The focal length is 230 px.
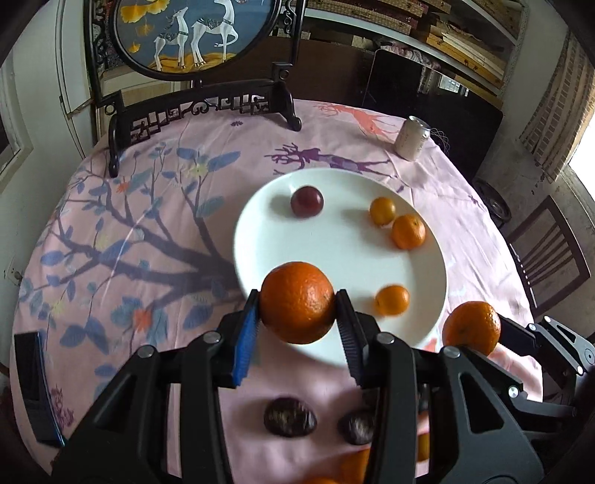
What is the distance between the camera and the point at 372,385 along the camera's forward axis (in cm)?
6.6

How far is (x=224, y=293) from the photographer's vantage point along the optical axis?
0.725 feet

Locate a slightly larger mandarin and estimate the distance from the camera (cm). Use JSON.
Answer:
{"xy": [408, 231], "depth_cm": 26.1}

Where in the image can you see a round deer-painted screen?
(193, 34)

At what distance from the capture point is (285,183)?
0.939 ft

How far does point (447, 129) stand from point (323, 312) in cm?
139.6

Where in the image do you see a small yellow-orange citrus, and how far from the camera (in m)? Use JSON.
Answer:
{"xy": [382, 211], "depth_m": 0.282}

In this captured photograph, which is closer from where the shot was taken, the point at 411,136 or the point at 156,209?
the point at 156,209

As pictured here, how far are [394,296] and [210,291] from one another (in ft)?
0.610

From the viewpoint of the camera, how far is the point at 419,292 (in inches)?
9.61

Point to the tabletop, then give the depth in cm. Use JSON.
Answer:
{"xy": [123, 231], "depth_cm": 24.2}

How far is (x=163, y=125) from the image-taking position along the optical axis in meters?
0.353

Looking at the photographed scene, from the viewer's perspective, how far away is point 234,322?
0.302 feet

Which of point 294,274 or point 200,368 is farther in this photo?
point 294,274

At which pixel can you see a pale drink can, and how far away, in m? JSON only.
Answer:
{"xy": [411, 138], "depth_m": 0.406}

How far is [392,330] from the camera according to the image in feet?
0.702

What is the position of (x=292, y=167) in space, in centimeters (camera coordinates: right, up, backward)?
(-0.8, 10.8, -35.0)

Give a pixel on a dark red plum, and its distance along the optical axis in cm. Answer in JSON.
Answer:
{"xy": [307, 201], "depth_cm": 26.7}

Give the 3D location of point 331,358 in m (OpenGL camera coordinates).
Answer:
(0.028, -0.100, -0.167)

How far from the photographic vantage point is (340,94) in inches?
38.22

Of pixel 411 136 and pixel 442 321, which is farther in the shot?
pixel 411 136

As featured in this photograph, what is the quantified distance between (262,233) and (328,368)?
6.29 inches
